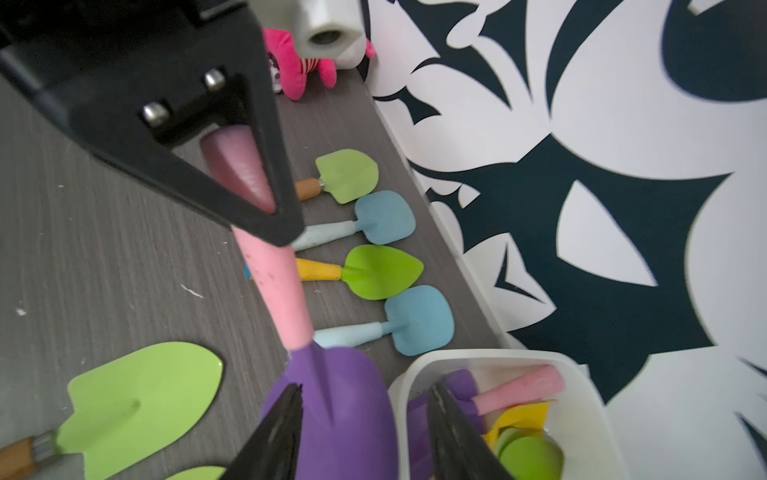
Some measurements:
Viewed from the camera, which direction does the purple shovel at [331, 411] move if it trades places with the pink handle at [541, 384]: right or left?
Right

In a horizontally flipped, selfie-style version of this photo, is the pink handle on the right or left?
Left

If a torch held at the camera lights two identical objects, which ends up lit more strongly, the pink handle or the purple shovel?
The purple shovel

